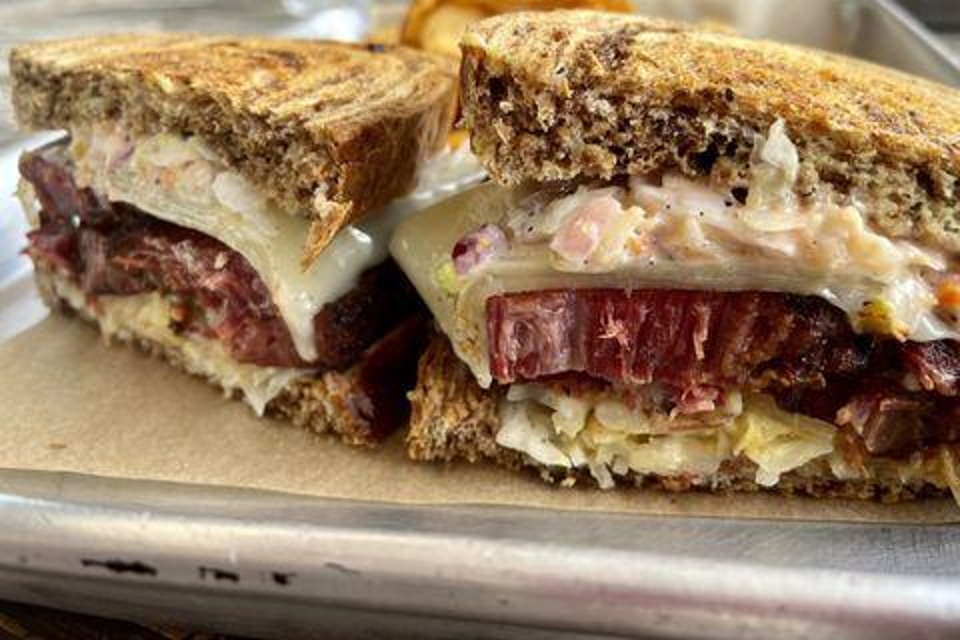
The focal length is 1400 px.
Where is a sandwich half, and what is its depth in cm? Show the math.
Location: (243, 207)
Edge pixels: (11, 67), (423, 311)
Span in pixels = √((423 - 11)² + (311 - 67)²) = 479 px
Real span ≈ 10.5 cm
Distance = focal length · real span / span in pixels = 1400 · 10.5 / 479 = 30.7 cm
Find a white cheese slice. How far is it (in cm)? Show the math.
Location: (253, 215)
Edge pixels: (81, 171), (385, 251)
Span in pixels = √((385 - 81)² + (251 - 171)²) = 314 px
Real span ≈ 6.8 cm
Distance = focal length · real span / span in pixels = 1400 · 6.8 / 314 = 30.3 cm
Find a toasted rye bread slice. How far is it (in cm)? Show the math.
Location: (259, 111)
Edge pixels: (11, 67), (443, 139)
Span in pixels = √((443 - 11)² + (139 - 67)²) = 438 px
Real span ≈ 9.5 cm
Distance = focal length · real span / span in pixels = 1400 · 9.5 / 438 = 30.4 cm
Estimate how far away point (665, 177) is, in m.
0.27
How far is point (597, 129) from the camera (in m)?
0.26
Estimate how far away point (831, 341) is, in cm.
26.8
